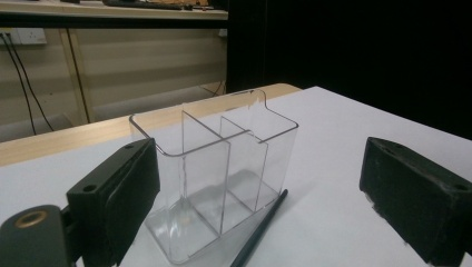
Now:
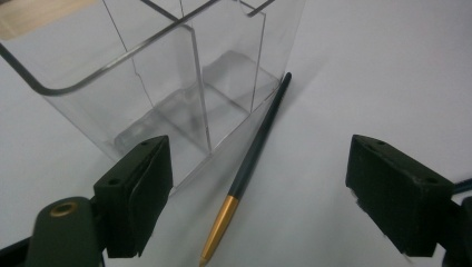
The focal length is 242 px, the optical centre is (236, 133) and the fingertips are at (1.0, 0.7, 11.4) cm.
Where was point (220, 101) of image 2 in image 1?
[233, 201]
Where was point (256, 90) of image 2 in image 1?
[259, 197]
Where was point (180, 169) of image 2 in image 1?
[195, 244]
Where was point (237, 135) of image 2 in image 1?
[242, 227]
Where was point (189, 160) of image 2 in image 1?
[204, 238]
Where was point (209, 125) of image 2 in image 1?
[224, 214]
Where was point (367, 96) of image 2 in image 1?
[346, 212]
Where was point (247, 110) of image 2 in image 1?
[252, 210]
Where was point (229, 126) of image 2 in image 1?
[237, 219]
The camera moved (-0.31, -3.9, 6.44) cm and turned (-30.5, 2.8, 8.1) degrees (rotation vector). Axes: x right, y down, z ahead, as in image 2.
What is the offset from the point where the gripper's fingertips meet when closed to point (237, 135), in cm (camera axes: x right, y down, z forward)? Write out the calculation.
Same point in image 1: (242, 227)
Lens distortion: small
With the camera's turn undone = (242, 227) rotated by (30.5, -2.8, -8.1) degrees = (233, 93)
Disparity in y = 93 - 135 = -42 px
Pixels from centre = 93 - 133 = -40 px
Depth = (focal length * move down - pixels from centre * move ahead) / disparity = (242 * (-3.9) - (-40) * 6.44) / (-42) = (-943.8 - (-257.6)) / (-42) = -686.2 / (-42) = 16.3 cm
Right of the camera = (x - centre x) * depth / focal length = (237 - 236) * 16.3 / 242 = 0.1 cm
Down from the camera = (y - centre y) * depth / focal length = (135 - 133) * 16.3 / 242 = 0.1 cm
From the fingertips = (right, down, depth) - fingertips = (0.1, 0.1, 16.3) - (1.0, 0.7, 11.4) = (-0.9, -0.6, 4.9) cm
Between the fingers? no
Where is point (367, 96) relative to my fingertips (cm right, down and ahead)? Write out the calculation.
Same point in image 1: (346, 212)
Lens distortion: small
With the camera's turn undone = (346, 212) rotated by (30.5, -2.8, -8.1) degrees = (331, 65)
Disparity in x = 331 - 367 = -36 px
Pixels from centre = 331 - 236 = 95 px
Depth = (focal length * move right - pixels from centre * move ahead) / disparity = (242 * (-0.31) - 95 * 6.44) / (-36) = (-75.02 - 611.8) / (-36) = -686.82 / (-36) = 19.1 cm
Right of the camera ≈ 10.5 cm
Down from the camera ≈ -3.0 cm
From the fingertips = (right, down, depth) - fingertips = (10.5, -3.0, 19.1) - (1.0, 0.7, 11.4) = (9.5, -3.7, 7.7) cm
Between the fingers? no
